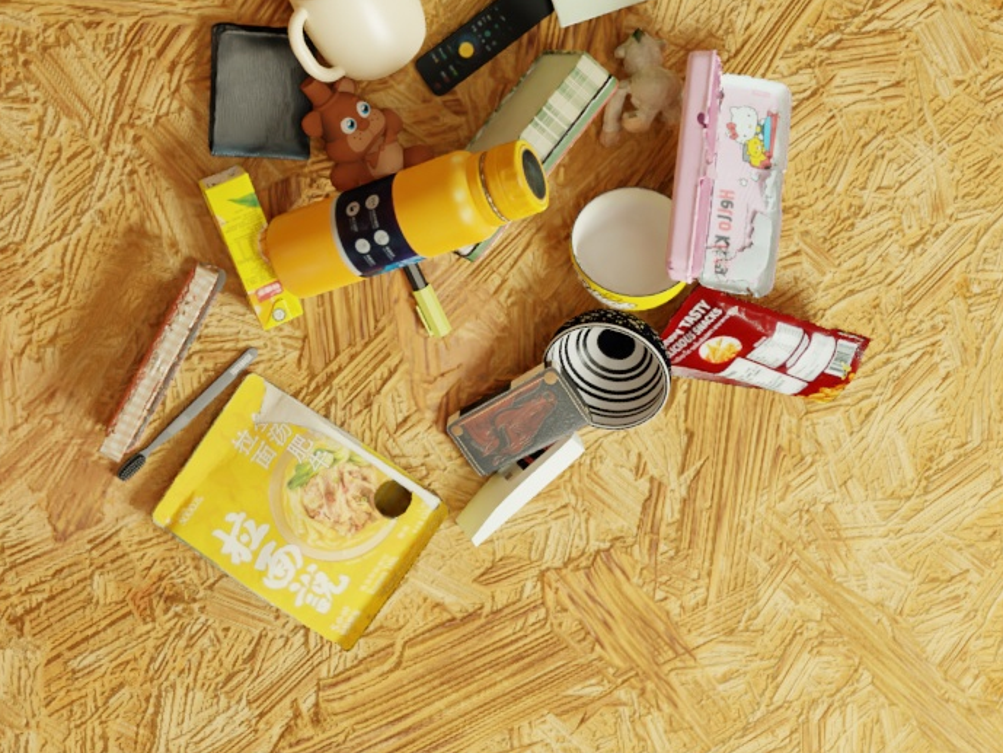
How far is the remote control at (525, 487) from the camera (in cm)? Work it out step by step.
Edges: (463, 532), (577, 433)
True size across the view ≈ 14.5 cm
Apparent size = sqrt((577 - 463)^2 + (532 - 433)^2) = 151 px
Focal length ≈ 1340 px
Distance = focal length * true size / apparent size = 1340 * 14.5 / 151 = 128.7 cm
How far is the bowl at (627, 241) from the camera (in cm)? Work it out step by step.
Edges: (627, 187), (627, 310)
True size across the view ≈ 11.6 cm
Apparent size = 310 - 187 = 123 px
Distance = focal length * true size / apparent size = 1340 * 11.6 / 123 = 126.4 cm
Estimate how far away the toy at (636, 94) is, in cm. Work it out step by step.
Edges: (634, 29), (615, 140)
True size across the view ≈ 10.4 cm
Apparent size = sqrt((634 - 615)^2 + (140 - 29)^2) = 113 px
Distance = focal length * true size / apparent size = 1340 * 10.4 / 113 = 123.3 cm
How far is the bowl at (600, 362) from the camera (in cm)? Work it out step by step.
Edges: (577, 316), (653, 418)
True size across the view ≈ 12.1 cm
Apparent size = sqrt((653 - 577)^2 + (418 - 316)^2) = 127 px
Distance = focal length * true size / apparent size = 1340 * 12.1 / 127 = 127.7 cm
